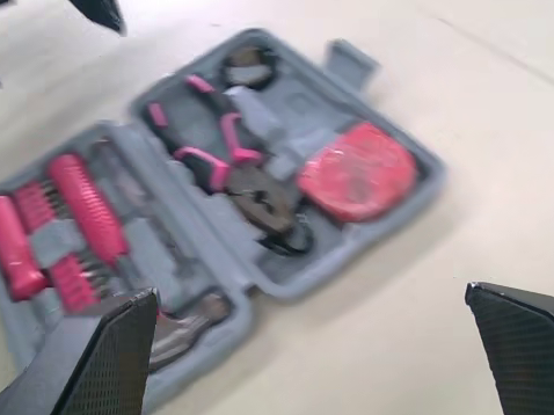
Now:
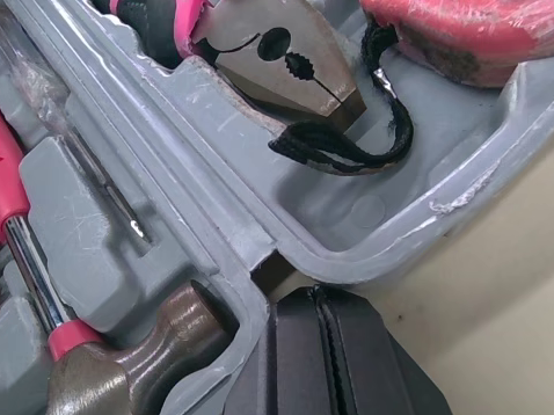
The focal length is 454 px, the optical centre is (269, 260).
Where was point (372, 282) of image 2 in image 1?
[289, 297]
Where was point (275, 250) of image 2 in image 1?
[254, 283]
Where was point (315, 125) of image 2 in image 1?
[274, 235]
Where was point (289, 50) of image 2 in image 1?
[265, 201]
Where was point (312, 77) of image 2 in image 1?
[274, 214]
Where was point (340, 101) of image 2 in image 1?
[285, 226]
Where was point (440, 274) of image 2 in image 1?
[317, 299]
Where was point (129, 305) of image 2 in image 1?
[184, 300]
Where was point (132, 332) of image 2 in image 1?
[185, 311]
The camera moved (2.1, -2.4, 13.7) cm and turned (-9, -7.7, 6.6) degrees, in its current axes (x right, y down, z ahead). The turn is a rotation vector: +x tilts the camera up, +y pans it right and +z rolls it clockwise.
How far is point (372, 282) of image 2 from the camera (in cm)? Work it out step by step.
In image 1: (289, 297)
Lens distortion: small
Corrected for the turn = (289, 297) rotated by (9, 7.7, -6.6) degrees = (351, 219)
Shift in y = 219 − 282 = -63 px
Pixels from centre = 219 − 260 = -41 px
Depth = (focal length × move down − pixels from centre × move ahead) / shift = (454 × (-2.4) − (-41) × 13.7) / (-63) = (-1089.6 − (-561.7)) / (-63) = -527.9 / (-63) = 8.4 cm
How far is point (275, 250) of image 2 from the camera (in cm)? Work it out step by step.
In image 1: (254, 283)
Lens distortion: small
Corrected for the turn = (254, 283) rotated by (9, 7.7, -6.6) degrees = (314, 210)
Shift in y = 210 − 250 = -40 px
Pixels from centre = 210 − 260 = -50 px
Depth = (focal length × move down − pixels from centre × move ahead) / shift = (454 × (-2.4) − (-50) × 13.7) / (-40) = (-1089.6 − (-685)) / (-40) = -404.6 / (-40) = 10.1 cm
